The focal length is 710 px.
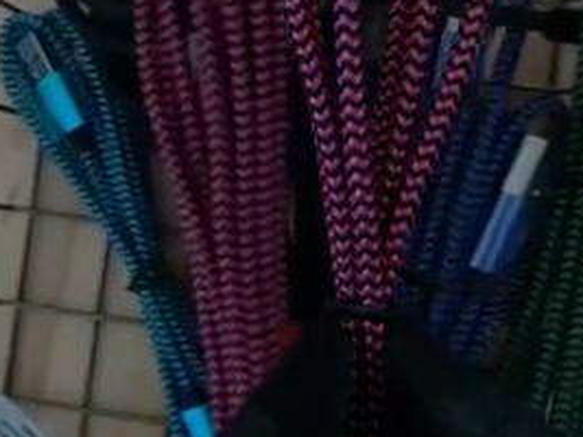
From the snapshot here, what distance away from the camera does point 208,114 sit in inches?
5.29

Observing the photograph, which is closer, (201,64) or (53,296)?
(201,64)

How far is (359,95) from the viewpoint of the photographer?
4.04 inches

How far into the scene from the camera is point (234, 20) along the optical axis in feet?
0.426

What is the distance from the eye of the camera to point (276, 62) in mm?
130

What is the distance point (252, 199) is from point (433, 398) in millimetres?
64

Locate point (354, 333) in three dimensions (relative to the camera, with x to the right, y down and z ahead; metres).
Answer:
(0.009, 0.016, 0.098)

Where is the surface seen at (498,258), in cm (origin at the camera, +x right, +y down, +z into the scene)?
(4.2, 0.8, 14.3)

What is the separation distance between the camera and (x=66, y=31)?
7.07 inches

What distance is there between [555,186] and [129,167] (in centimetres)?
10.5

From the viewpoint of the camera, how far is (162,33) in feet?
0.461

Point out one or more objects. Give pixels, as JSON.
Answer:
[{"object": "thin tie band", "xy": [350, 298]}]

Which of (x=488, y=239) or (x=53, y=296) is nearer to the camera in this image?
(x=488, y=239)

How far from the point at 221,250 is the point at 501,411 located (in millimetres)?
71

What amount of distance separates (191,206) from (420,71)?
0.055 metres

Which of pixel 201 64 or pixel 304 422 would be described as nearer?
pixel 304 422

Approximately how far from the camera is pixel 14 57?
0.187 meters

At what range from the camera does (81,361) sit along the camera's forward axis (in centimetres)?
21.4
